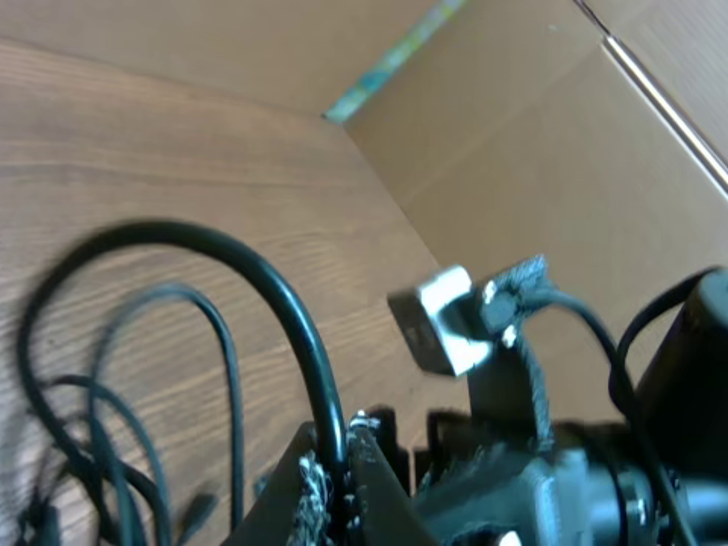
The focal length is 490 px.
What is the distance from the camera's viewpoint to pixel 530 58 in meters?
0.85

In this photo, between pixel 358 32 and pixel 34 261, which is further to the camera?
pixel 358 32

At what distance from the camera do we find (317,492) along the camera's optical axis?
69mm

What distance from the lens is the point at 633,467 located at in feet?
0.65

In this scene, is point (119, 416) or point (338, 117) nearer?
point (119, 416)

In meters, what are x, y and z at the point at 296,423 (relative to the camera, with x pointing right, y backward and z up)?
(-0.063, -0.449, -0.138)

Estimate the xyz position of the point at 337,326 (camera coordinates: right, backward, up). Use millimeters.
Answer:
(-32, -586, -64)

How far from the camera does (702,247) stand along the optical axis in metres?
0.77

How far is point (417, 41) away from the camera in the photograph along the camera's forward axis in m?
0.93

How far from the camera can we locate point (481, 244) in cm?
92.9

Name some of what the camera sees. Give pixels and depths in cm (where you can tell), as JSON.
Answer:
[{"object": "cables", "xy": [266, 278]}, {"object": "teal tape strip", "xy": [396, 61], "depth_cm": 95.1}, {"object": "cardboard wall", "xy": [584, 167], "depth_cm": 82.9}]

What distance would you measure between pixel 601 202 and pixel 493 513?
79.4 cm

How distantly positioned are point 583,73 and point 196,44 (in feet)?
1.98

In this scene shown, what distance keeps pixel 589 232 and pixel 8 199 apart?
0.80m

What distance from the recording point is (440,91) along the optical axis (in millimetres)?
930

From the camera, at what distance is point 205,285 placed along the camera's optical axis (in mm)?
465

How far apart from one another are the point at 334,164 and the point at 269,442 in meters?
0.56

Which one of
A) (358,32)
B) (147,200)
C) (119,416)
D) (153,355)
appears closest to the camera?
(119,416)
